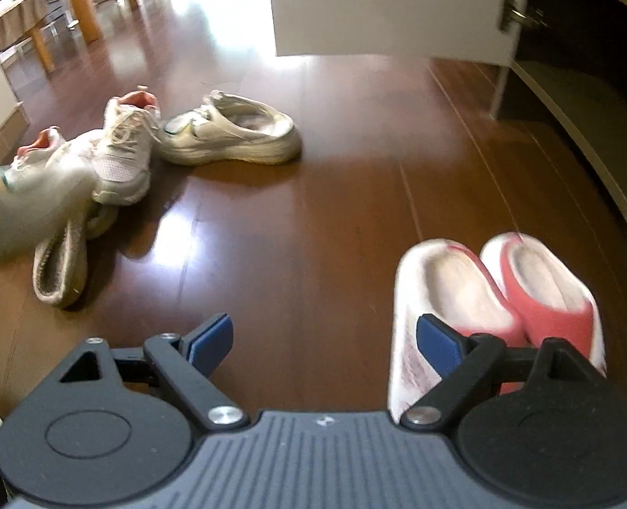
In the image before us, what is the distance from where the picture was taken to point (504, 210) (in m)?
0.43

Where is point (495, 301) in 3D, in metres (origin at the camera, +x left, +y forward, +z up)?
(-0.168, 0.282, -0.045)

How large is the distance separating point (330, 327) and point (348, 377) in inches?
2.25

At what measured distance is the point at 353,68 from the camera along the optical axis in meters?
0.68

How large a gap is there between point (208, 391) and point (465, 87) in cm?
76.1

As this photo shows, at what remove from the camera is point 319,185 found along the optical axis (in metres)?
0.47

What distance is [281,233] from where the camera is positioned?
1.397ft

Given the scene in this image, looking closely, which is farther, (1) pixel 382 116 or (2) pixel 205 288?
(1) pixel 382 116

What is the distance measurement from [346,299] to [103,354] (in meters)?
0.31

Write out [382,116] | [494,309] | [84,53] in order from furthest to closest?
[84,53]
[382,116]
[494,309]

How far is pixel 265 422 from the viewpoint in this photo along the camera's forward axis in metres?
0.06

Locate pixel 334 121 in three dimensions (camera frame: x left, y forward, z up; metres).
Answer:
(-0.035, 0.555, 0.230)

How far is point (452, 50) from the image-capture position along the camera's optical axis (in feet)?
1.46

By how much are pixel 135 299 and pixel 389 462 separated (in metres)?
0.41

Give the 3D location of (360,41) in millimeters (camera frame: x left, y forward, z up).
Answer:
(-71, 449, 329)

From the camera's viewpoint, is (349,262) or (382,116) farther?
(382,116)

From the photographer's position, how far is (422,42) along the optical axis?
0.44m

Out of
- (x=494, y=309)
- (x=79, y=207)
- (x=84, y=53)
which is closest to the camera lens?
(x=494, y=309)

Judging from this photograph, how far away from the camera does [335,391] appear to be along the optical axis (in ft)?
1.03

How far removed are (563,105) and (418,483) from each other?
0.53 meters

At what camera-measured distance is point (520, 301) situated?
0.891 ft

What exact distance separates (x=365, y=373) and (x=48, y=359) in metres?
0.40

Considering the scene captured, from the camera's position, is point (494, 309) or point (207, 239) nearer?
point (494, 309)
